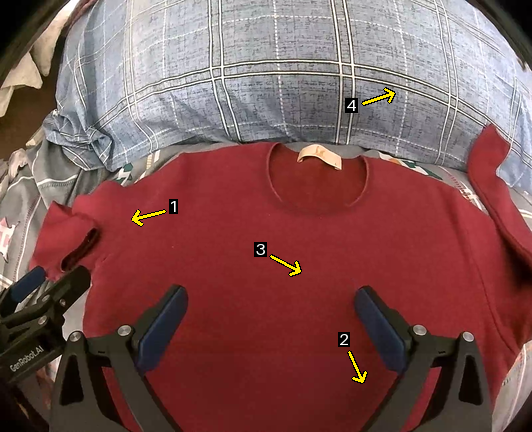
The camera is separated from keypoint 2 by 8.1cm.
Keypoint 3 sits 12.9cm from the camera.
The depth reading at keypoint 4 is 17.5cm.
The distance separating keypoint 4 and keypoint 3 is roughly 23.4cm.
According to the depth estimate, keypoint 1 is 16.6cm from the camera.
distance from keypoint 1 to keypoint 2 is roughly 22.2cm
